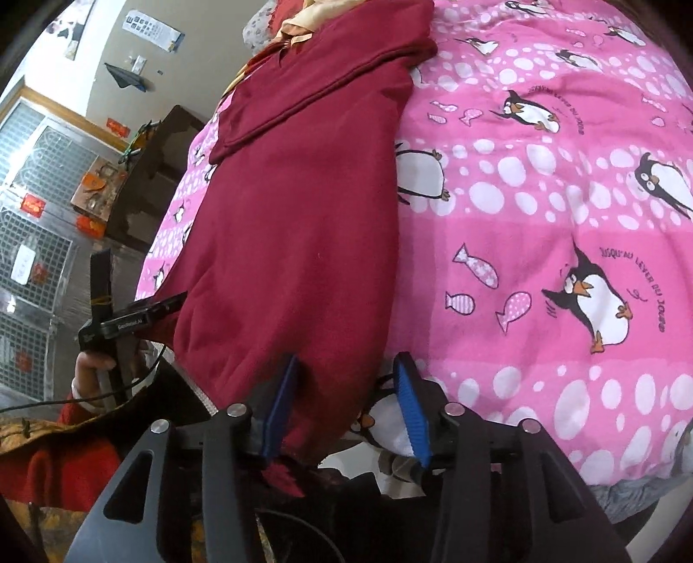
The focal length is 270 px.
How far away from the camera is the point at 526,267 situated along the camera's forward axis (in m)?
0.10

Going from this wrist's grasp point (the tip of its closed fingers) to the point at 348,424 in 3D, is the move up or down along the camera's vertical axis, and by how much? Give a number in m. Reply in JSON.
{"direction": "down", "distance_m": 0.030}

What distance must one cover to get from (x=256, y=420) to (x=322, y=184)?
0.16m

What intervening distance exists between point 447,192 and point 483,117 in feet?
0.25

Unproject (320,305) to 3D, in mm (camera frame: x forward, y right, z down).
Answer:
(136, -14, 7)

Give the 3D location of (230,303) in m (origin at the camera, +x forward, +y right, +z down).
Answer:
(0.201, -0.094, 0.010)

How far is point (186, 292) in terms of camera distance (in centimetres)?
27.9

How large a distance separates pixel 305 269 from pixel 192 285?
0.681 feet

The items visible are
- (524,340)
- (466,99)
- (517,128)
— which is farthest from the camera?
(466,99)

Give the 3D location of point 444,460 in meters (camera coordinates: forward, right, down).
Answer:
(0.063, 0.028, 0.050)

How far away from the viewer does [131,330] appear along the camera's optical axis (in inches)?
8.61

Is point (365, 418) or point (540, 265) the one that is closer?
point (540, 265)

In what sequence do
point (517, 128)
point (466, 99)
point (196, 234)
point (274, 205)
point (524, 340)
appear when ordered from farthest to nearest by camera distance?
point (196, 234), point (274, 205), point (466, 99), point (517, 128), point (524, 340)

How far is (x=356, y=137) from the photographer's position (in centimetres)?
15.9

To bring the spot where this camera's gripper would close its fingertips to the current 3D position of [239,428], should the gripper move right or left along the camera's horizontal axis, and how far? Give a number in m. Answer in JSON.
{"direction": "left", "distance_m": 0.034}

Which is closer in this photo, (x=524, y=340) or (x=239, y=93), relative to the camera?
(x=524, y=340)

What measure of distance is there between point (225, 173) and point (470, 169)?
1.130 ft

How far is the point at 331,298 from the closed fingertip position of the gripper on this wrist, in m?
0.04

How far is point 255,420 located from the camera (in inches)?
2.97

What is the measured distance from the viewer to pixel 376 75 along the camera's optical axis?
0.18 m

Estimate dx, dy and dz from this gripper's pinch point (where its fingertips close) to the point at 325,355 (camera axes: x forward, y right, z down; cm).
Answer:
(-0.4, -1.1, -0.6)

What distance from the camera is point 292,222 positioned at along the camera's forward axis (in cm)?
19.0

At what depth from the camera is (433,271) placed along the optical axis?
12.2 centimetres

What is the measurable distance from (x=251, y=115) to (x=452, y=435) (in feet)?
1.49

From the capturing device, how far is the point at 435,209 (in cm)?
13.1

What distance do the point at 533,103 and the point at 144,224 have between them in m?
2.56
